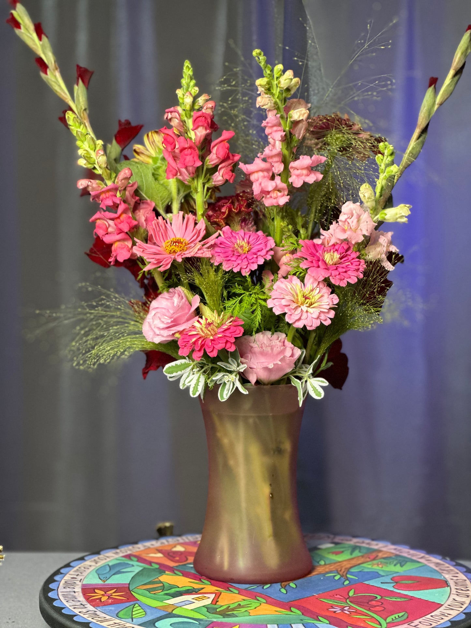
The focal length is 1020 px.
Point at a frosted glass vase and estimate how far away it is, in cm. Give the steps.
Position in the image: (252, 488)
Opposite edges: (252, 582), (254, 386)
Apparent span = sqrt((254 - 252)^2 + (582 - 386)^2) = 196 px
True span: about 20.5 cm
Depth = focal length * true span / apparent span = 1020 * 20.5 / 196 = 106.7 cm
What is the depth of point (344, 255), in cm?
101.9
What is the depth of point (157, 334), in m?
1.028
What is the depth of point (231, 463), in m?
1.065
